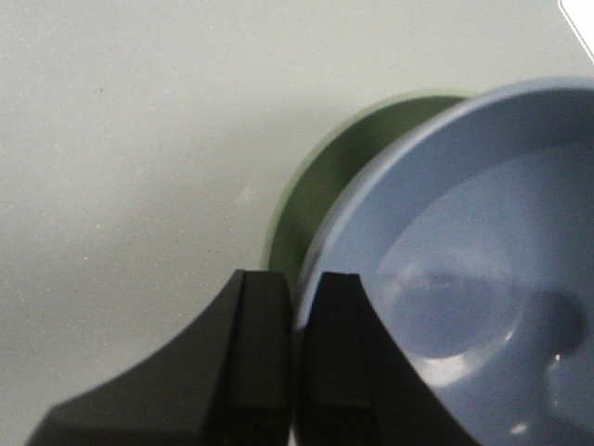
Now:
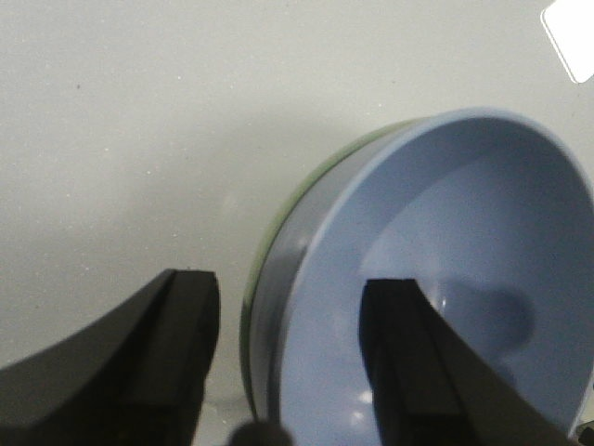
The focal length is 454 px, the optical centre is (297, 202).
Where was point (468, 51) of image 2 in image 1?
[461, 37]
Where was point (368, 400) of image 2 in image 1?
hidden
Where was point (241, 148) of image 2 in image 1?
[251, 140]
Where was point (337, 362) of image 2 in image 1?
hidden
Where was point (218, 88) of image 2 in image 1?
[227, 86]
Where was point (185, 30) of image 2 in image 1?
[194, 35]
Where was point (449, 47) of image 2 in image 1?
[442, 35]
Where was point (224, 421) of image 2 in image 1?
hidden
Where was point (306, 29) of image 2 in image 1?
[305, 27]
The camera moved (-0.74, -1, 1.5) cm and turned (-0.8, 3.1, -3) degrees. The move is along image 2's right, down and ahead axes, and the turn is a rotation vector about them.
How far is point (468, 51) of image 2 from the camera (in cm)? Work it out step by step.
Match in image 1: (461, 37)
Lens distortion: small
Without the rotation = (461, 37) rotated by (0.8, -3.1, 3) degrees = (443, 41)
Parallax in x = 443 − 468 = -25 px
Pixels from centre = 443 − 297 = 146 px
Depth = (focal length × move right − pixels from centre × move ahead) ÷ parallax = (454 × (-0.74) − 146 × 1.5) ÷ (-25) = (-335.96 − 219) ÷ (-25) = -554.96 ÷ (-25) = 22.2 cm
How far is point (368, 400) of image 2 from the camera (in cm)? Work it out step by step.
Match in image 1: hidden, so can't triangulate
Depth by eye ≈ 17.8 cm
